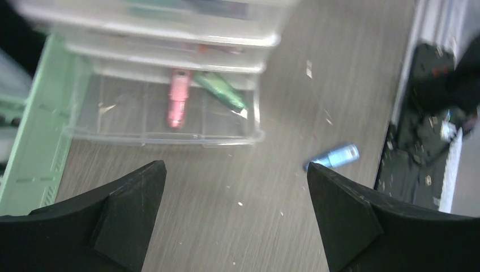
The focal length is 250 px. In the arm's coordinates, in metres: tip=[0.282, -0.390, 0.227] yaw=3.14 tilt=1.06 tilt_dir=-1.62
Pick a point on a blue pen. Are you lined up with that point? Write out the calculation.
Blue pen: at (344, 155)
Where the gripper would land if lowered vertically: (225, 176)
Offset right in the picture ≈ 0.177 m
Offset up in the picture ≈ 0.029 m
Picture right, in the arm's axes = (cos(yaw), sin(yaw)) = (cos(3.14), sin(3.14)) = (-1.000, 0.002)
Picture up, in the arm's axes = (-sin(yaw), cos(yaw)) = (-0.002, -1.000)
Move = offset right × picture right + offset up × picture up = 0.177 × (-1.000, 0.002) + 0.029 × (-0.002, -1.000) = (-0.177, -0.029) m
New position = tip + move = (0.282, -0.390) + (-0.177, -0.029) = (0.105, -0.419) m
Length of the move = √((-0.177)² + (-0.029)²) = 0.179 m
Lined up (within 0.02 m)? 0.179 ≥ 0.02, so no
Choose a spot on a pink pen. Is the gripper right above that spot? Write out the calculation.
Pink pen: at (182, 75)
Where the gripper would land if lowered vertically: (225, 176)
Offset right in the picture ≈ -0.062 m
Offset up in the picture ≈ 0.140 m
Picture right, in the arm's axes = (cos(yaw), sin(yaw)) = (cos(3.14), sin(3.14)) = (-1.000, 0.002)
Picture up, in the arm's axes = (-sin(yaw), cos(yaw)) = (-0.002, -1.000)
Move = offset right × picture right + offset up × picture up = -0.062 × (-1.000, 0.002) + 0.140 × (-0.002, -1.000) = (0.062, -0.140) m
New position = tip + move = (0.282, -0.390) + (0.062, -0.140) = (0.344, -0.530) m
Length of the move = √(0.062² + (-0.140)²) = 0.153 m
Lined up (within 0.02 m)? 0.153 ≥ 0.02, so no
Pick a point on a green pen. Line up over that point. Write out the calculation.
Green pen: at (209, 79)
Where the gripper would land if lowered vertically: (225, 176)
Offset right in the picture ≈ -0.025 m
Offset up in the picture ≈ 0.135 m
Picture right, in the arm's axes = (cos(yaw), sin(yaw)) = (cos(3.14), sin(3.14)) = (-1.000, 0.002)
Picture up, in the arm's axes = (-sin(yaw), cos(yaw)) = (-0.002, -1.000)
Move = offset right × picture right + offset up × picture up = -0.025 × (-1.000, 0.002) + 0.135 × (-0.002, -1.000) = (0.025, -0.135) m
New position = tip + move = (0.282, -0.390) + (0.025, -0.135) = (0.307, -0.525) m
Length of the move = √(0.025² + (-0.135)²) = 0.137 m
Lined up already (within 0.02 m)? 0.137 ≥ 0.02, so no
